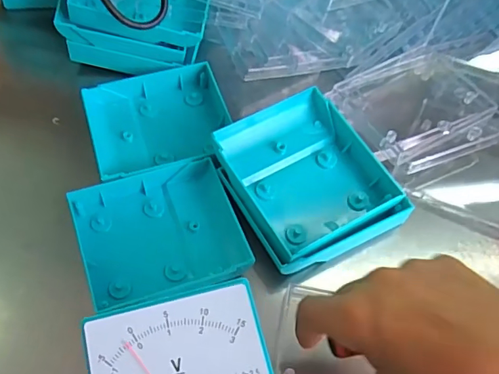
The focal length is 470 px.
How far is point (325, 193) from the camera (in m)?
0.344
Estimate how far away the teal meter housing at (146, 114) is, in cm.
40.6
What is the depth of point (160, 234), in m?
0.343
